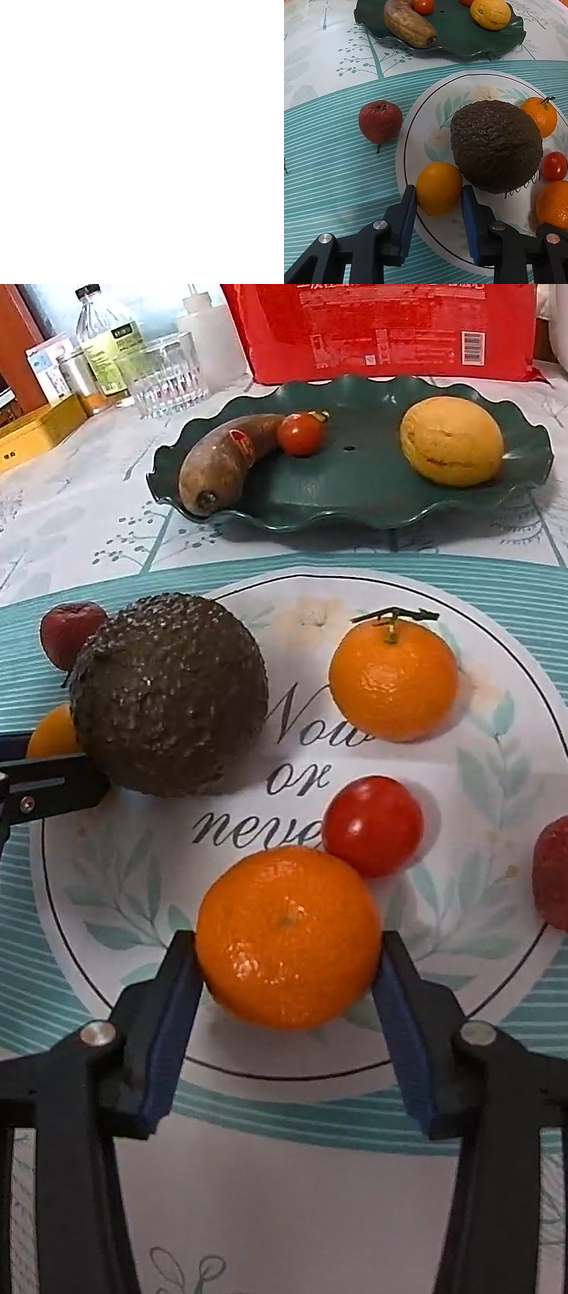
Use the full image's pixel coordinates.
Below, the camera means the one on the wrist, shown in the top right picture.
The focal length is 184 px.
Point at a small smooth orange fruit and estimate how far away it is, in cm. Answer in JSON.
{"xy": [438, 192], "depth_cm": 10.8}
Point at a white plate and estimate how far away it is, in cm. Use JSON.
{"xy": [428, 127], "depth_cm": 15.5}
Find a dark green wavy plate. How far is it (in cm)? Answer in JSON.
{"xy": [454, 34], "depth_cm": 19.9}
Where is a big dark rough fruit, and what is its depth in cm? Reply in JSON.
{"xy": [495, 145], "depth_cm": 9.7}
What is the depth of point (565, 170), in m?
0.135
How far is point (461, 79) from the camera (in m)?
0.179
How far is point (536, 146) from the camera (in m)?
0.098
